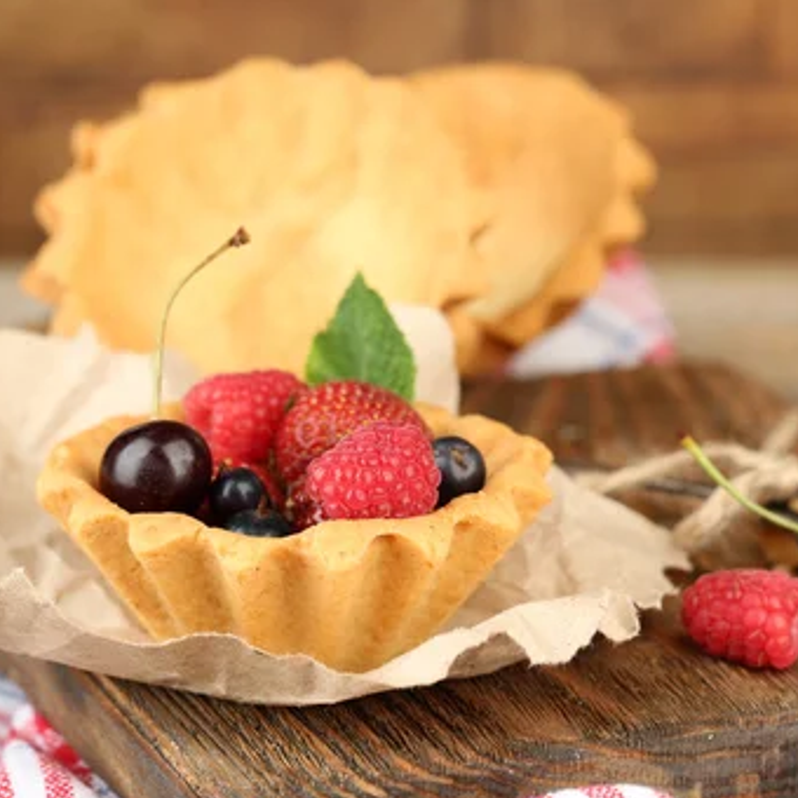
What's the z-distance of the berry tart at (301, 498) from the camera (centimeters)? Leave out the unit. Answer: 59.9
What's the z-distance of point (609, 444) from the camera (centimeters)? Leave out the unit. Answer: 74.9
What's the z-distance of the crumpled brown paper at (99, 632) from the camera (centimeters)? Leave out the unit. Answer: 60.5
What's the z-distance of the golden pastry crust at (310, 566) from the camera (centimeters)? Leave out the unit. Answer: 57.7
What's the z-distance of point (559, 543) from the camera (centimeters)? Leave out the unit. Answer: 64.8
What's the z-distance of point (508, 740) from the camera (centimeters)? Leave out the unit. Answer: 57.4
